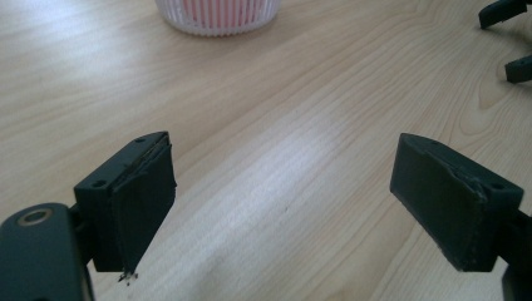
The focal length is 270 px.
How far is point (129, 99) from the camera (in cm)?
21.1
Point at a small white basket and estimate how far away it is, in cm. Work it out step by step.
Location: (211, 18)
Endpoints: (164, 18), (272, 18)
Apparent span = 272 - 164 = 108 px
Actual span ≈ 10.4 cm
Distance = focal length · actual span / apparent span = 270 · 10.4 / 108 = 26.0 cm
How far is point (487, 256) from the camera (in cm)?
6.7
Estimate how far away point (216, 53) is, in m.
0.253
